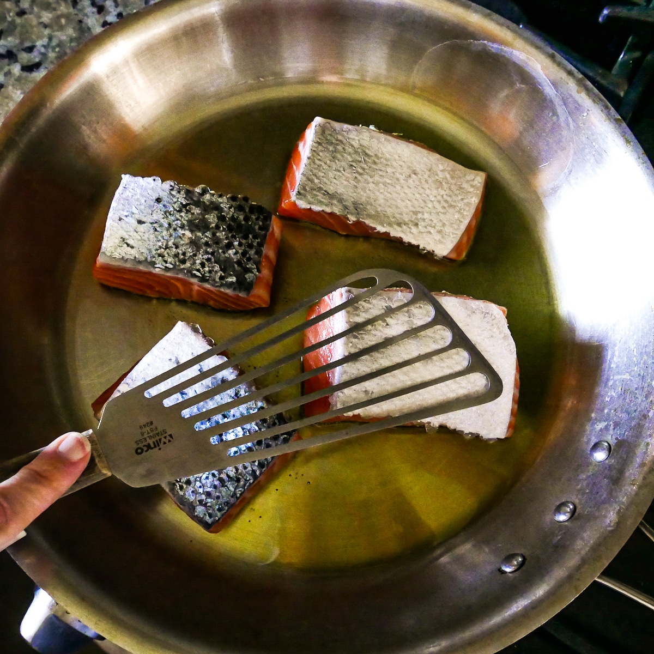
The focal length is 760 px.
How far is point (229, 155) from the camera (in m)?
0.403
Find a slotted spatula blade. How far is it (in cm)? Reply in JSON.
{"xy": [200, 393], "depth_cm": 32.9}
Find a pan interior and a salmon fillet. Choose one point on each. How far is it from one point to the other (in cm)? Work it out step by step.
Pan interior: pixel (379, 464), depth ≈ 37.5 cm
Salmon fillet: pixel (462, 313), depth ≈ 36.5 cm
Difference in the image plane ≈ 8.4 cm
Depth difference = 37.5 - 36.5 = 1.0 cm
Distance = √(difference in the image plane² + depth difference²) = √(8.4² + 1.0²) = 8.5 cm
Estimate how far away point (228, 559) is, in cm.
36.1
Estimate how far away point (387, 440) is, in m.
0.378
